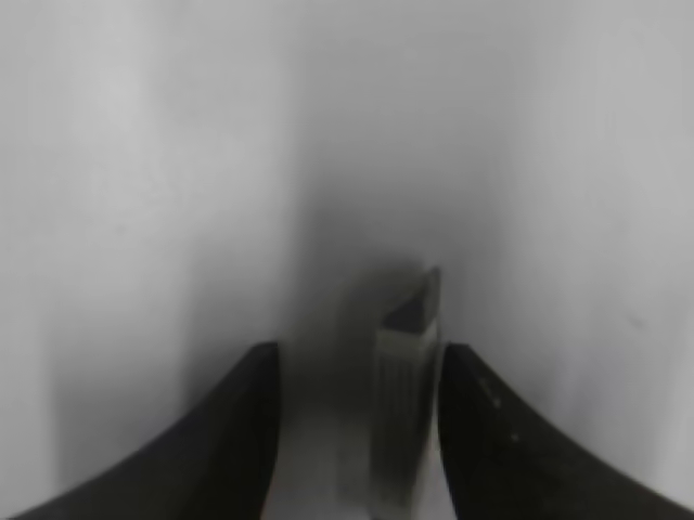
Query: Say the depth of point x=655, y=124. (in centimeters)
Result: 11.7 cm
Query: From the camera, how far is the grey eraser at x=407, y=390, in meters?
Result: 0.105 m
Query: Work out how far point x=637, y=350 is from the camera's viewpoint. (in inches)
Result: 5.2 in
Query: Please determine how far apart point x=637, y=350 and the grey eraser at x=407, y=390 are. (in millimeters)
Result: 64 mm
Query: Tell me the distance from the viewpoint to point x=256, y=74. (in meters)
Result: 0.104 m
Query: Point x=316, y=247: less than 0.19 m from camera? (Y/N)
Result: Y
